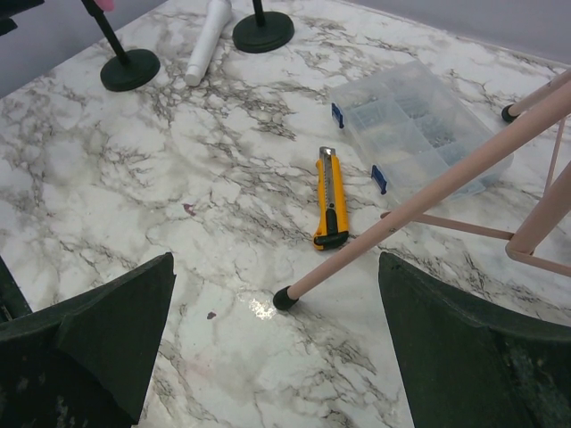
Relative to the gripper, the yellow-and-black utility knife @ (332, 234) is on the right.
